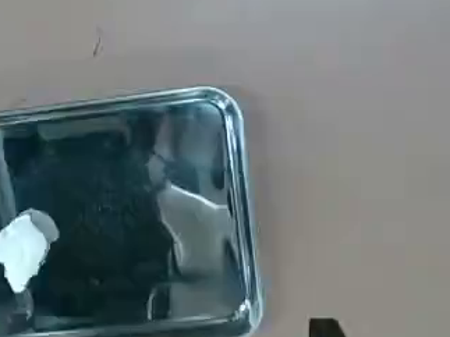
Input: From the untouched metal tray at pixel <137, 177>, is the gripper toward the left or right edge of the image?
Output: Right
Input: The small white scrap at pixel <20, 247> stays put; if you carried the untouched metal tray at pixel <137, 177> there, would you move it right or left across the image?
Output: Left
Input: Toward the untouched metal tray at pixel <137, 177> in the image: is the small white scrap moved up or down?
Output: Up
